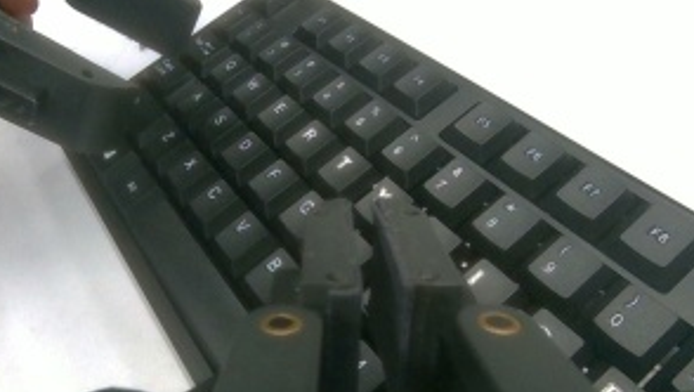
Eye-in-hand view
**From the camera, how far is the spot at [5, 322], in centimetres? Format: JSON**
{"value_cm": 17.9}

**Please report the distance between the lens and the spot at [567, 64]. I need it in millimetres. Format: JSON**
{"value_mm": 201}

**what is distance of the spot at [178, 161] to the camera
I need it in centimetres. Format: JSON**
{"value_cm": 18.4}

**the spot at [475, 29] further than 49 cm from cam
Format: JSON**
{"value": false}

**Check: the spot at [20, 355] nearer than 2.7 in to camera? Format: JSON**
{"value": false}

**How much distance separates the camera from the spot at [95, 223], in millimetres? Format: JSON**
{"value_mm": 199}

